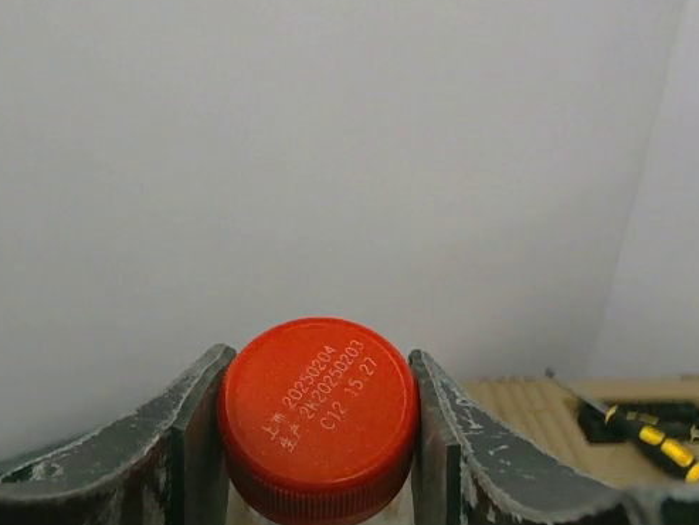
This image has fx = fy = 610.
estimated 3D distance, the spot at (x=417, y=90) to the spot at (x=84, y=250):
0.304m
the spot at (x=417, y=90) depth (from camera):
0.537m
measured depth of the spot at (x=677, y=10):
0.726m
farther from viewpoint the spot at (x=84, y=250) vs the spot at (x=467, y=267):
the spot at (x=467, y=267)
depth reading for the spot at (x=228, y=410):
0.109m
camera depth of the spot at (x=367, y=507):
0.106m
